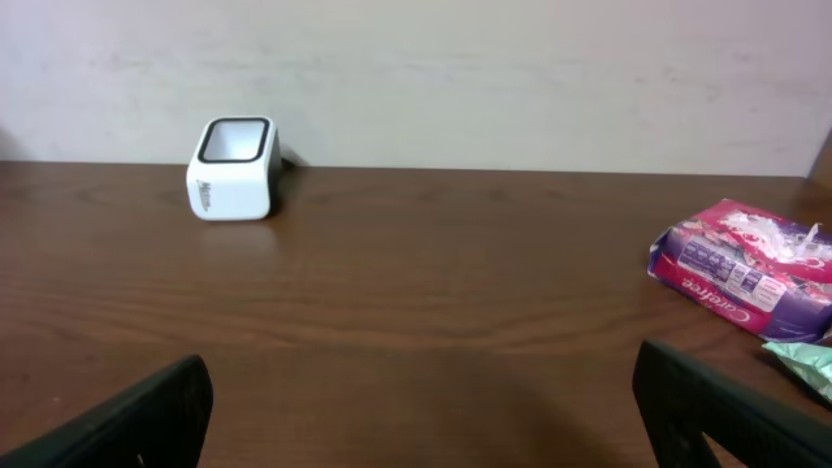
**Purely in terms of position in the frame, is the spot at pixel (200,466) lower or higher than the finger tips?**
Lower.

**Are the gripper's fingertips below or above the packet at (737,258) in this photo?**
Below.

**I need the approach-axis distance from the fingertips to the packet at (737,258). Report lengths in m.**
0.226 m.

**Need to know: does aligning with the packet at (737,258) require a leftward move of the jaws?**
No.

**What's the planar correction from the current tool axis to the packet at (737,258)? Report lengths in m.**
0.259 m right / 0.086 m down.

